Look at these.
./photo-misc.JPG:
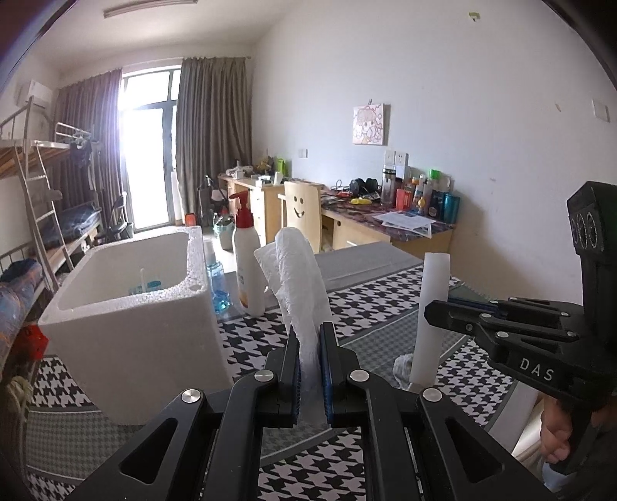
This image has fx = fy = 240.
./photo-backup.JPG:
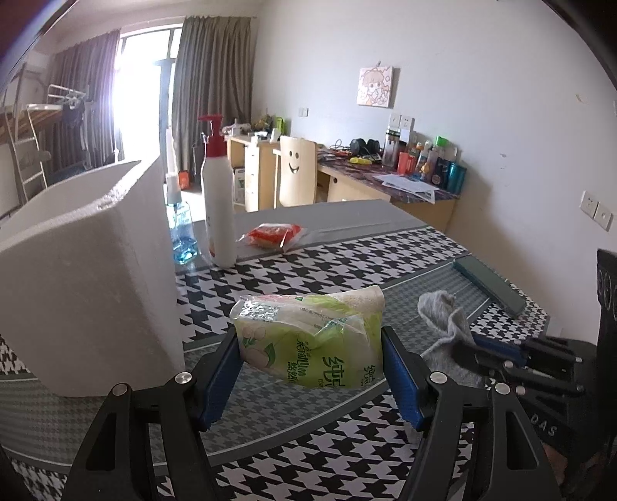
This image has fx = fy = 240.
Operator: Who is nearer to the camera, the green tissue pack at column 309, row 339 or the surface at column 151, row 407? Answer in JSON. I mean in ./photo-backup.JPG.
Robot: {"value": "surface at column 151, row 407"}
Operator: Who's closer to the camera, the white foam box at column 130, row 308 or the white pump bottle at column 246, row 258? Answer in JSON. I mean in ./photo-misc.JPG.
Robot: {"value": "white foam box"}
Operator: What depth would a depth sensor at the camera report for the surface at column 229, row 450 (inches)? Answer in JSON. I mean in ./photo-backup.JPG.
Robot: {"value_in": 4.9}
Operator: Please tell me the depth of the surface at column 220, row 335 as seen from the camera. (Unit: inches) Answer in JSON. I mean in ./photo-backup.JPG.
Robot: {"value_in": 8.3}
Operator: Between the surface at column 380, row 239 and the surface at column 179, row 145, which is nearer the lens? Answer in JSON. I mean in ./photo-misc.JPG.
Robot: {"value": "surface at column 380, row 239"}
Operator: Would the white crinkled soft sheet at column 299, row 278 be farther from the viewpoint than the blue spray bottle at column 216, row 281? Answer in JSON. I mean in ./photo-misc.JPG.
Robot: {"value": false}
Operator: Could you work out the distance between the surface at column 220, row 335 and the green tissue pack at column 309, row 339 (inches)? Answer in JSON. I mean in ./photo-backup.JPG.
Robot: {"value_in": 5.9}
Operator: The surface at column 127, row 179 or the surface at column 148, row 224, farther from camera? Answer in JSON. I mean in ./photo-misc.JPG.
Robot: {"value": "surface at column 148, row 224"}
